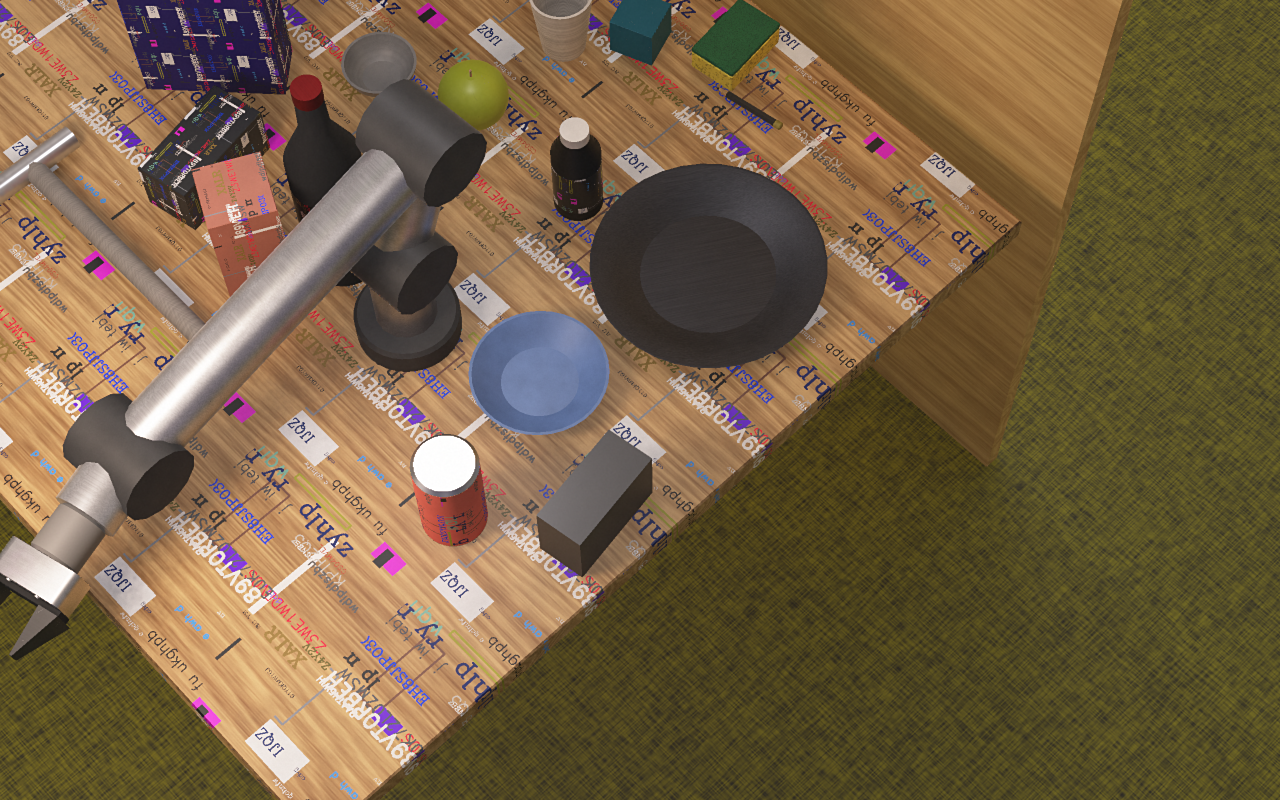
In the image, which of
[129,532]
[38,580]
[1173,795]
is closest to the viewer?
[38,580]

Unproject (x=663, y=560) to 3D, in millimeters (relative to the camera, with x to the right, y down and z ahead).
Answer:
(30, 207, 2949)

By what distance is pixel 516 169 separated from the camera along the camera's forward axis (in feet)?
8.003

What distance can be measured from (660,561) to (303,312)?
940mm

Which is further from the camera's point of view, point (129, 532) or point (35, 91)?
point (35, 91)

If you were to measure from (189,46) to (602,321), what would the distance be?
0.531 metres

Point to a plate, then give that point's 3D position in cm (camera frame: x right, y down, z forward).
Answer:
(708,265), at (7.1, -14.0, 237.7)

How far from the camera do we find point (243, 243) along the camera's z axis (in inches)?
87.10

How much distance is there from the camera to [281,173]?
2.439 metres

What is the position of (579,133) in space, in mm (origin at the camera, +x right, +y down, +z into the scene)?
(-61, -269, 2302)

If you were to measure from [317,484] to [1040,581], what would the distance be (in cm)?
107.7

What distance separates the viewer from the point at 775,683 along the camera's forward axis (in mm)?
2870

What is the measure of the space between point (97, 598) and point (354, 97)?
626 millimetres

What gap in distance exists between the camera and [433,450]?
2.149m

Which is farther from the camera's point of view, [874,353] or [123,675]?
[123,675]

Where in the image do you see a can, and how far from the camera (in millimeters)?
[449, 489], 2130 millimeters

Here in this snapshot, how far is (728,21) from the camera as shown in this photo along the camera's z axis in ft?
8.156

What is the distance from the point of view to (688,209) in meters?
2.406

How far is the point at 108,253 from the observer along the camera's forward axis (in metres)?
2.370
